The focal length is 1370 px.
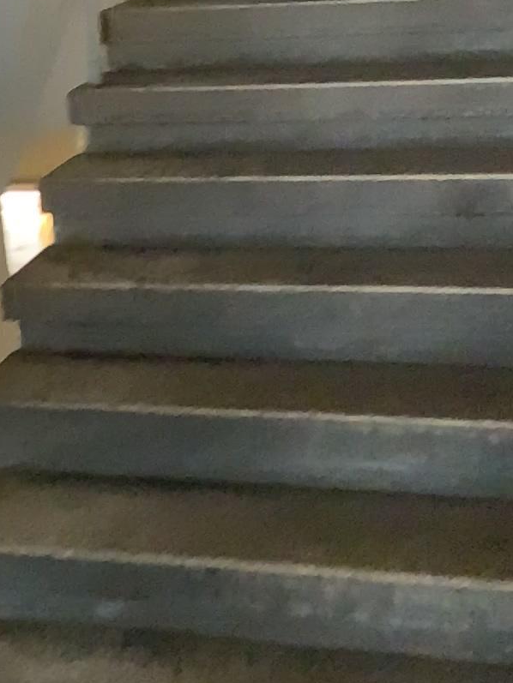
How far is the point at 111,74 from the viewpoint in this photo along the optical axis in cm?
356

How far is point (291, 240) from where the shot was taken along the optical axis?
9.76 feet

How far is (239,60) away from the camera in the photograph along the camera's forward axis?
3.49 m

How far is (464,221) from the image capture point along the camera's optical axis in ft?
9.66

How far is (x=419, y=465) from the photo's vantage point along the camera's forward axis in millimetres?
2573

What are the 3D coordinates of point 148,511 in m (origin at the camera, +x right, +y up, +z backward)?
(-0.20, -0.31, -2.56)

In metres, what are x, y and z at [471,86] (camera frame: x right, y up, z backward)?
(0.51, 0.61, -3.30)

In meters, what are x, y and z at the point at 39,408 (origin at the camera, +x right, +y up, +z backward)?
(-0.44, -0.13, -2.75)

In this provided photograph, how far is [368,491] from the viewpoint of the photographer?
8.38 ft

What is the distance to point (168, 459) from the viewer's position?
266 centimetres

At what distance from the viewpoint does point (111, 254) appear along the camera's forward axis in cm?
305

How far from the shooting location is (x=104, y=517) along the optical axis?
8.35 ft
